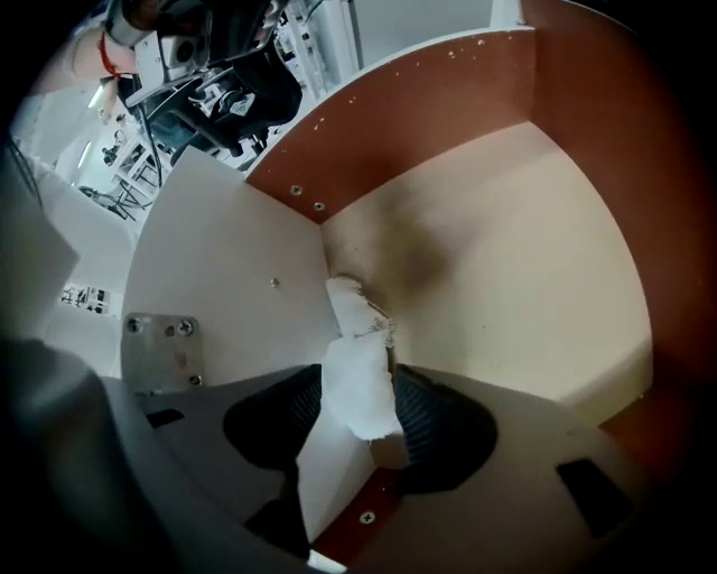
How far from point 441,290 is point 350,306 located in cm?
7.4

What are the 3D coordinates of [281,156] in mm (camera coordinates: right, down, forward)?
(-58, -98, 105)

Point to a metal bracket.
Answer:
(161, 346)

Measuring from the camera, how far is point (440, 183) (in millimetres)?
127

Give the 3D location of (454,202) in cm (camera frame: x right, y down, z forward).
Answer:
(7.9, -6.7, 12.0)

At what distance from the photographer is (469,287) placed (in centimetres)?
10.8

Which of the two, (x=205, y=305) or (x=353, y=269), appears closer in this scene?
(x=205, y=305)

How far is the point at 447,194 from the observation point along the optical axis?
0.124m

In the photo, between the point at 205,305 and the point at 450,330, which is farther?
the point at 450,330

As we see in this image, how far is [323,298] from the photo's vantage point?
0.499 feet

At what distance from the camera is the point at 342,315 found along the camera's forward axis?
0.141m

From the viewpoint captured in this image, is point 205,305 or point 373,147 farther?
point 373,147

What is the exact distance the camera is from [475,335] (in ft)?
0.331

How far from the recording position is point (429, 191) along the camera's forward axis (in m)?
0.132

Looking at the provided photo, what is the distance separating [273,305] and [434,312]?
113mm

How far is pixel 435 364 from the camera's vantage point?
11.3cm

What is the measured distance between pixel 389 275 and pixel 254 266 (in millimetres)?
103
